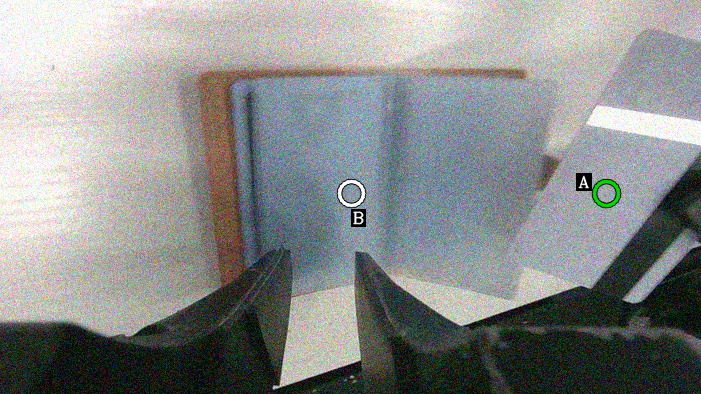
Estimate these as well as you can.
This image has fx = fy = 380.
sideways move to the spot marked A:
Right by 10 centimetres.
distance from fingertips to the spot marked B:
4 centimetres.
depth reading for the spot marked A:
13 centimetres.
